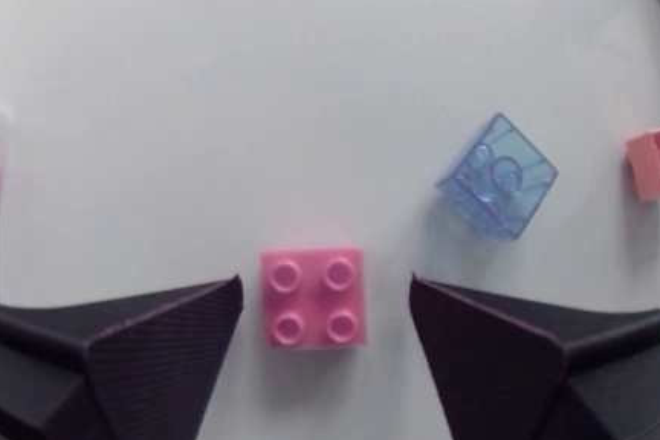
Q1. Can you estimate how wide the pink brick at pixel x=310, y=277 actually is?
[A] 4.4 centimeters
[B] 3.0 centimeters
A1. [B] 3.0 centimeters

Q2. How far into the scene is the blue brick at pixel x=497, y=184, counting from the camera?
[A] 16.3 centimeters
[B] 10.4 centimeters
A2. [B] 10.4 centimeters

